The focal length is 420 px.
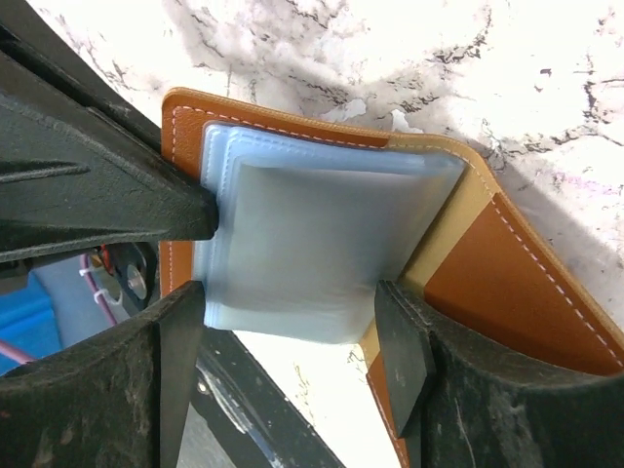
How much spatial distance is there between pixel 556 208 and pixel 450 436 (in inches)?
2.88

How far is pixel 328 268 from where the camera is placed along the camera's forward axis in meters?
0.139

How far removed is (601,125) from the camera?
0.103m

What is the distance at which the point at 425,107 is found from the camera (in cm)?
13.4

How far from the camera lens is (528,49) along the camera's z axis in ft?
0.358

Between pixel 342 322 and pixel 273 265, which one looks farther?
pixel 342 322

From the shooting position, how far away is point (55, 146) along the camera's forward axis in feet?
0.344

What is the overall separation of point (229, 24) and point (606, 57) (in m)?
0.147

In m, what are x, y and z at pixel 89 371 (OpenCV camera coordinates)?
(-0.038, 0.023, 0.071)

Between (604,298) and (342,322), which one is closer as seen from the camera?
(604,298)

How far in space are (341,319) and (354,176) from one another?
2.58 inches

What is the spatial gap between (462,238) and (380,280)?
36 mm

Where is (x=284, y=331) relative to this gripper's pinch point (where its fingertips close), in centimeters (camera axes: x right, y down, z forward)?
(-0.4, 1.9, 1.5)

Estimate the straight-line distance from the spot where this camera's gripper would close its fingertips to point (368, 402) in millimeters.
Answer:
84

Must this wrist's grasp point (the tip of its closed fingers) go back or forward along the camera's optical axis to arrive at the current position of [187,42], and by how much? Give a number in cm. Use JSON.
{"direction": "forward", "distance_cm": 6.3}

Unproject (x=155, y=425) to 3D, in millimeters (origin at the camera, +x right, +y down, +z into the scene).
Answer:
(-36, 44, 95)

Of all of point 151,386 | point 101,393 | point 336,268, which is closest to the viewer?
point 101,393

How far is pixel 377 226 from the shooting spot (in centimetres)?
12.8

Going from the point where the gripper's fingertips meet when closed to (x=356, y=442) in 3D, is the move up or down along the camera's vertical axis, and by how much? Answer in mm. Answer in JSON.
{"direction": "down", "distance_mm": 87}

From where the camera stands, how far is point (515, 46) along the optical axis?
112 millimetres

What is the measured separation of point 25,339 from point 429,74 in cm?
73.7

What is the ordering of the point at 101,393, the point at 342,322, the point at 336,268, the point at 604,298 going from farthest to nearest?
the point at 342,322
the point at 336,268
the point at 604,298
the point at 101,393

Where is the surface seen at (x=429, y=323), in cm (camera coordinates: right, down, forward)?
(2.8, 2.1, 10.1)

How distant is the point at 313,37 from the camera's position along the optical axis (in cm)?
15.7

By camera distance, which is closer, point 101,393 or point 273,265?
point 101,393

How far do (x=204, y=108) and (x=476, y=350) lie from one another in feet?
0.270

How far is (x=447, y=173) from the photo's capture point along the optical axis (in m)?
0.116
